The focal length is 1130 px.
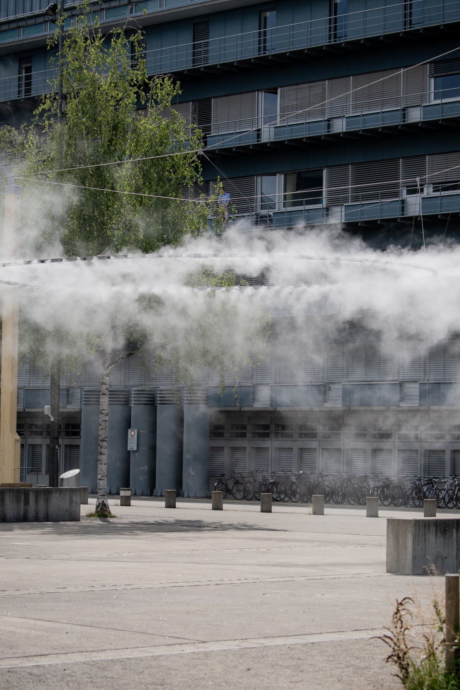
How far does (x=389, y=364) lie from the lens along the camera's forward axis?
1658 inches

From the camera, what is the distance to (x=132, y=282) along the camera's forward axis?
1231 inches

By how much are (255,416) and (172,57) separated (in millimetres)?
15855

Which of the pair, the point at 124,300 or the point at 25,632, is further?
the point at 124,300

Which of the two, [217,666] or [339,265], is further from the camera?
[339,265]

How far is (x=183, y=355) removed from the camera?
31.5 metres

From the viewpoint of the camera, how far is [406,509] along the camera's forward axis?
39675mm

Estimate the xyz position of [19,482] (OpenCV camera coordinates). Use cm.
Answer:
(-533, 348, 2855)

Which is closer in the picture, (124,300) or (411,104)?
(124,300)

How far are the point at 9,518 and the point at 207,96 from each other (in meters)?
25.5

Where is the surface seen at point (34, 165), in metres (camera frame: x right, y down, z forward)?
(-5.60, -5.15, 32.48)

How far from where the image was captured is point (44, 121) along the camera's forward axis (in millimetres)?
34627

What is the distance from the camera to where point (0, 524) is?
1073 inches

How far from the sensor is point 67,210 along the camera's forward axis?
31326 millimetres

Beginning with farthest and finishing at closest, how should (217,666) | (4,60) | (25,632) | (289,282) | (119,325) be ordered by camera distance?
(4,60) > (289,282) > (119,325) > (25,632) > (217,666)

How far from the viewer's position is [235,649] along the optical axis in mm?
9627

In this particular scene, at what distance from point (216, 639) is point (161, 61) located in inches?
1638

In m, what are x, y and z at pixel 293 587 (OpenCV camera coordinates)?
(0.83, 3.19, 14.80)

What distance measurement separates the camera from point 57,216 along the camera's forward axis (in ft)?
103

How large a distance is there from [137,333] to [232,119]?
18.6 meters

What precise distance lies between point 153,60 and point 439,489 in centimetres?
2257

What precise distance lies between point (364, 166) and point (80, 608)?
3362 cm

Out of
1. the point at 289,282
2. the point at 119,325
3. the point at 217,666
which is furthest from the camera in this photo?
the point at 289,282
